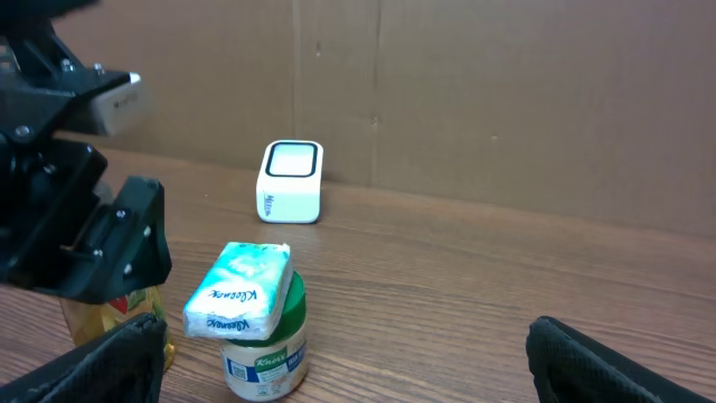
### Suppose another picture is butted against this photo's left edge. Is the Kleenex pack nearer that shared border than the opposite edge?
Yes.

### Would nudging the Kleenex pack a little to the left in the camera's view make the gap between the Kleenex pack and the gripper larger or smaller?
Larger.

